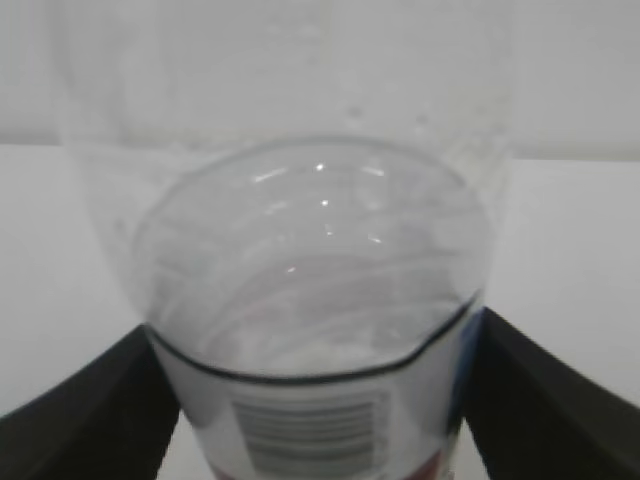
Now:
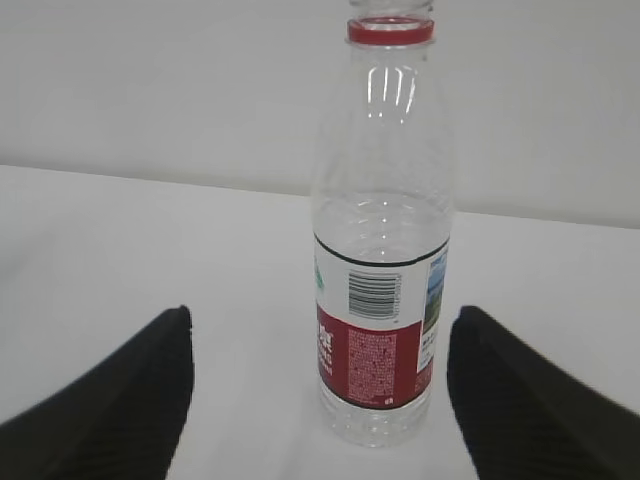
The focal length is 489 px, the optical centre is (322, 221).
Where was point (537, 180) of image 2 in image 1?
[573, 107]
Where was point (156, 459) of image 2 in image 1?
on the gripper
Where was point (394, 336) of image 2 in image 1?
out of view
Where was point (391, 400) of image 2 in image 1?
out of view
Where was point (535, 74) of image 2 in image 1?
out of view
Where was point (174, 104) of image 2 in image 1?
[39, 36]
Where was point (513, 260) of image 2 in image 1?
[548, 233]
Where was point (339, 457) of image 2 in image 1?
out of view
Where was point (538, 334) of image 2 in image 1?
[608, 365]
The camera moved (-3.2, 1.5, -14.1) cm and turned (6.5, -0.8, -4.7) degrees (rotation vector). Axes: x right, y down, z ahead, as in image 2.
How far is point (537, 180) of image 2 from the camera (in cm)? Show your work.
In image 1: (573, 107)
Lens distortion: small
With the camera's turn undone = (573, 107) rotated by (-6.5, 0.8, 4.7) degrees = (583, 184)
Disparity in x = 583 − 537 = 46 px
Pixels from centre = 583 − 322 = 261 px
Depth = (focal length × move right − pixels from centre × move ahead) / disparity = (489 × (-3.2) − 261 × (-14.1)) / 46 = (-1564.8 − (-3680.1)) / 46 = 2115.3 / 46 = 46.0 cm
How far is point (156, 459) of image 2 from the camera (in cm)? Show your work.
In image 1: it moves with the camera, so can't triangulate
Estimated depth ≈ 8.7 cm
